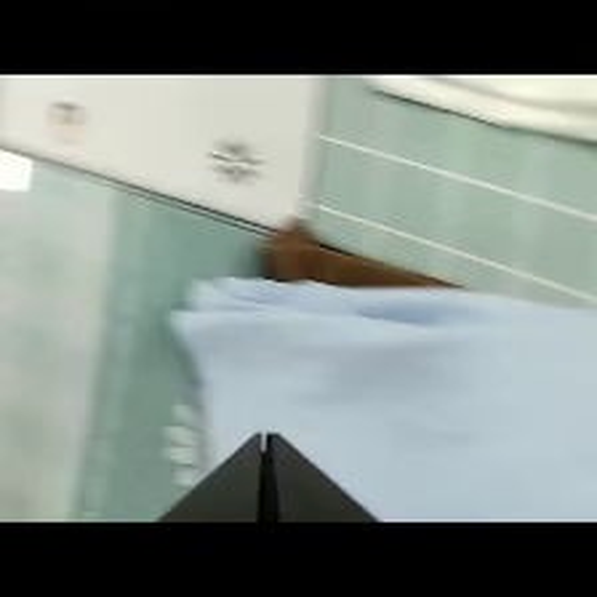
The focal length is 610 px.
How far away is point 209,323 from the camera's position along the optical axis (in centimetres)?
48.0

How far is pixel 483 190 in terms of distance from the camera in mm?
454

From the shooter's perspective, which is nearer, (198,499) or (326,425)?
(198,499)

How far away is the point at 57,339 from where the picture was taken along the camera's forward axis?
53.1 cm

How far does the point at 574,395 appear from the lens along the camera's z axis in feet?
1.406

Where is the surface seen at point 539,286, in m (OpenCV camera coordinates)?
(0.205, -0.033, 0.446)

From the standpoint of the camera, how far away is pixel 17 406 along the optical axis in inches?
21.39

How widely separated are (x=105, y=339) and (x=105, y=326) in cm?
1.1

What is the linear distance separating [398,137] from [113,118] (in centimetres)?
23.7

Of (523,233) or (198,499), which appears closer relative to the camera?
(198,499)

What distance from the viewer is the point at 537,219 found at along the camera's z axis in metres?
0.447

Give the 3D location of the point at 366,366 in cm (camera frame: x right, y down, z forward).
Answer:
(8.0, 2.6, 45.5)

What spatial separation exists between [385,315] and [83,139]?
0.295m

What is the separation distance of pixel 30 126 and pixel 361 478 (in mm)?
405

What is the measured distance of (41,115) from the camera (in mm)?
530

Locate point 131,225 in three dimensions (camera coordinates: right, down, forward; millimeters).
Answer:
(-107, -89, 512)

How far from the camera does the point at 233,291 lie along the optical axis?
0.484 metres

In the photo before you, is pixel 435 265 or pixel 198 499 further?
pixel 435 265

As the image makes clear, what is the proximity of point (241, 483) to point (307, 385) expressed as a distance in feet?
1.039

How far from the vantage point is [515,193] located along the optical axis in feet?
1.476

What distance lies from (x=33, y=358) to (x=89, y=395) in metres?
0.062
